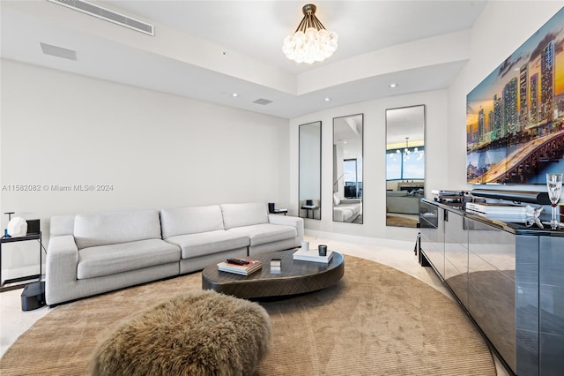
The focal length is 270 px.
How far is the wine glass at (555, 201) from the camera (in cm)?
153.8
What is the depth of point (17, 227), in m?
2.980
